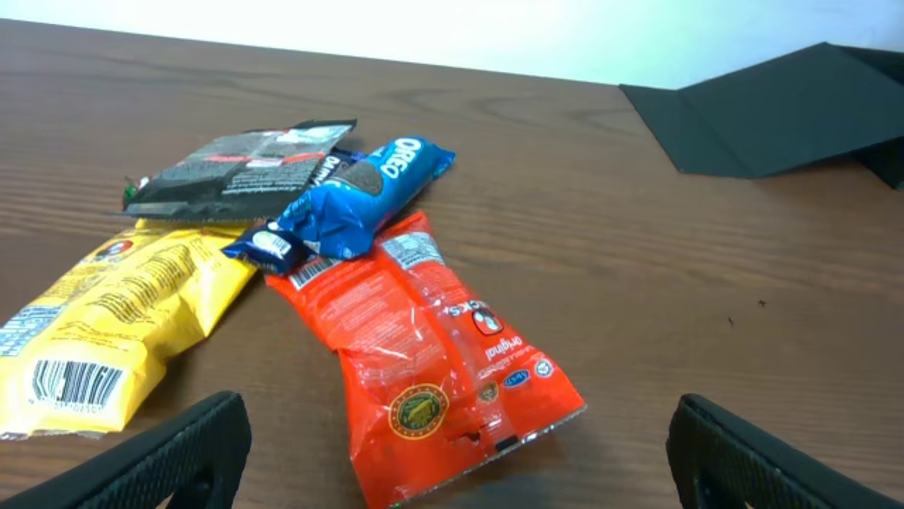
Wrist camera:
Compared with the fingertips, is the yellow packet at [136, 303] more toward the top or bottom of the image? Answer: top
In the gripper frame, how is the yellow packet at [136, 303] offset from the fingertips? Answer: 15.2 cm left, then 4.4 cm down, then 11.4 cm forward
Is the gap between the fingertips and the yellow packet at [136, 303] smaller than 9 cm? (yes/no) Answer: no
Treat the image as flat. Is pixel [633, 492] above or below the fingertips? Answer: below
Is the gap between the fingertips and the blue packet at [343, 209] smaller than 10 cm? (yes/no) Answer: no
